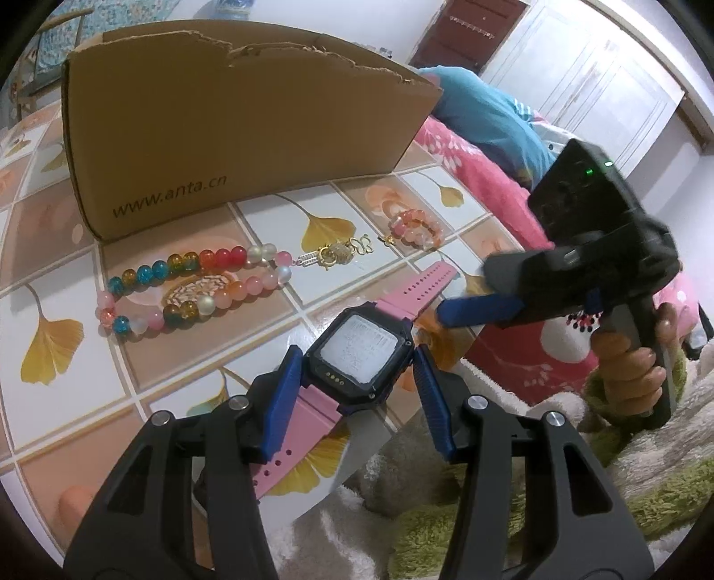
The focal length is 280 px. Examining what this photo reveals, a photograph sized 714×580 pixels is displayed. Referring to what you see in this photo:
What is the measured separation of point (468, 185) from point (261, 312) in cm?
38.9

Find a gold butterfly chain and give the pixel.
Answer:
(339, 254)

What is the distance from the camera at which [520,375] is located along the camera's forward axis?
419mm

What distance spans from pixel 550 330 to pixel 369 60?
1.534 ft

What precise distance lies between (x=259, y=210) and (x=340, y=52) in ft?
0.876

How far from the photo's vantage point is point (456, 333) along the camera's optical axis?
7.26 inches

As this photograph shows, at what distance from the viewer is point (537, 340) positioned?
38.1 centimetres

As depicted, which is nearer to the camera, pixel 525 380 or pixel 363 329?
pixel 363 329

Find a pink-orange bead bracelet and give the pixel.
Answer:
(413, 228)

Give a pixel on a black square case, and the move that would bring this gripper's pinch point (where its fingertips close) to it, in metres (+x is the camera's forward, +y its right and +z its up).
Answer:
(362, 353), offset (-0.015, 0.002, 0.005)

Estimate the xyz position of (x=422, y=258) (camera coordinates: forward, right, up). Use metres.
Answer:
(0.219, 0.052, 0.020)

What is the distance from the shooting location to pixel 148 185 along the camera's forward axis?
0.357 feet

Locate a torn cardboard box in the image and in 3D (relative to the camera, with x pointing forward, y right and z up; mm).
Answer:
(223, 112), at (108, -70, 89)

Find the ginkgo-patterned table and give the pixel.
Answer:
(54, 339)

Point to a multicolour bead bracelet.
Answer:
[192,286]

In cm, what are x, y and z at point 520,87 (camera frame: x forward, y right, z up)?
(174.1, 152.9, 185.5)

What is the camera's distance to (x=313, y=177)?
21.4 cm

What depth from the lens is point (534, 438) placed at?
0.200 feet

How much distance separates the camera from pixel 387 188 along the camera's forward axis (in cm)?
26.8

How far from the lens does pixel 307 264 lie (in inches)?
6.54

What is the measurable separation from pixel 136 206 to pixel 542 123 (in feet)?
3.344

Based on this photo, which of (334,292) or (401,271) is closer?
(334,292)

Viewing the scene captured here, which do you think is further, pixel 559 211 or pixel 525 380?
pixel 525 380
